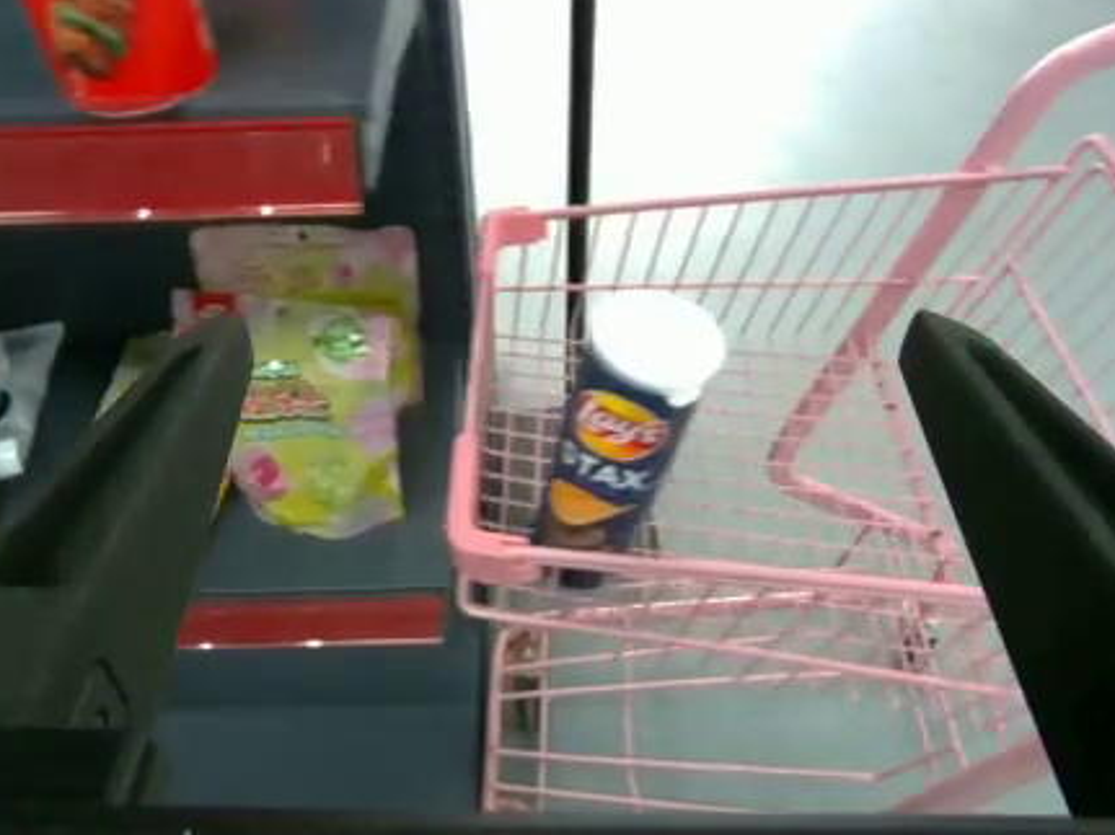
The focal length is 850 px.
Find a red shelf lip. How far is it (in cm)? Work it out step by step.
Location: (81, 174)
Edge pixels: (21, 127), (23, 223)
Apparent size = sqrt((23 - 21)^2 + (223 - 127)^2) = 96 px
Actual size: about 4.1 cm
Depth = focal length * actual size / apparent size = 850 * 4.1 / 96 = 36.3 cm
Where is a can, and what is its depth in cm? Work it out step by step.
Location: (655, 347)
Edge pixels: (567, 409), (680, 436)
Apparent size = sqrt((680 - 567)^2 + (436 - 409)^2) = 116 px
Actual size: about 5.9 cm
Depth = focal length * actual size / apparent size = 850 * 5.9 / 116 = 43.2 cm
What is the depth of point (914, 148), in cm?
206.5
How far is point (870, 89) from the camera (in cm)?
225.4
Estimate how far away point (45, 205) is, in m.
0.37
